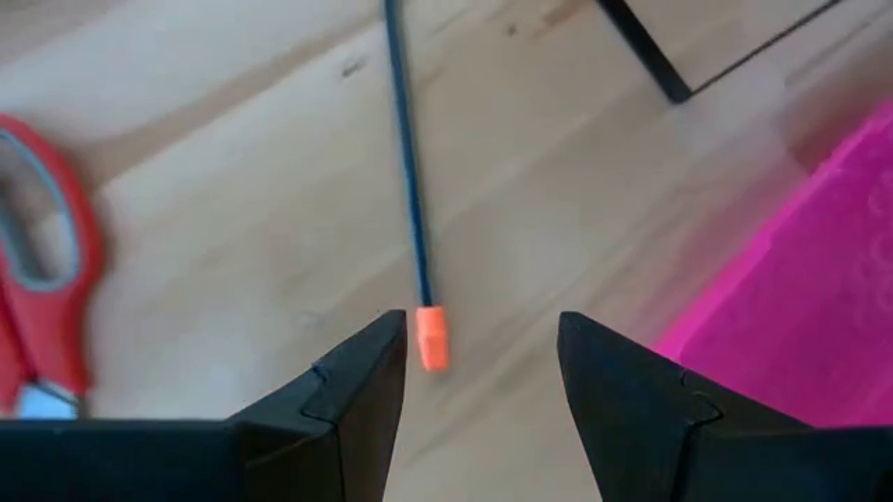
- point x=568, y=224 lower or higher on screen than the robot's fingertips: higher
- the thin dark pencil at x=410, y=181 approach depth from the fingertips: 9.0 cm
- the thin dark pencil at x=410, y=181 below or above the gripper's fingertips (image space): above
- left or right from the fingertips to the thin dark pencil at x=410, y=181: left
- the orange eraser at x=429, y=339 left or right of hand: left
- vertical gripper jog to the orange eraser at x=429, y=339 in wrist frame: down by 3.8 cm
